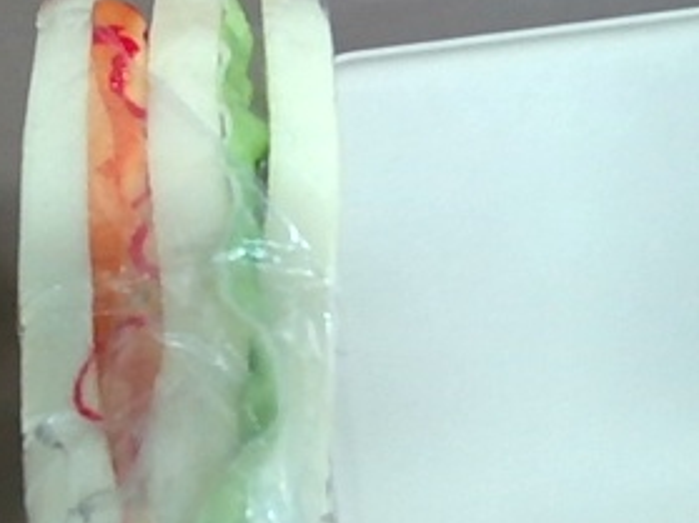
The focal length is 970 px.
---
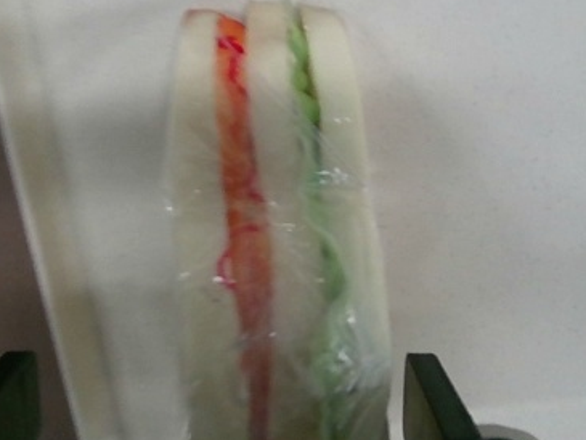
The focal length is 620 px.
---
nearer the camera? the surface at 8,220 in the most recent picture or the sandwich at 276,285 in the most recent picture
the sandwich at 276,285 in the most recent picture
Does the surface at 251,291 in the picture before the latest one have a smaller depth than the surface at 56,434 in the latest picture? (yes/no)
yes
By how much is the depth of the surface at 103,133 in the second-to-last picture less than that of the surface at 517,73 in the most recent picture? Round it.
4 cm
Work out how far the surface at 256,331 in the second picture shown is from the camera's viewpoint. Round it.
~14 cm
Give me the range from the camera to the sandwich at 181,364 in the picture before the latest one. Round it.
~13 cm
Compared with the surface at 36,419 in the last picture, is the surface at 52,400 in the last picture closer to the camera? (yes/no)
no
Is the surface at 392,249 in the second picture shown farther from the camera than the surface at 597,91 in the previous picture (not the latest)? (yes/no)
no
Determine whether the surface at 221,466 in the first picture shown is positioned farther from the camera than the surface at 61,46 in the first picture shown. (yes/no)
no
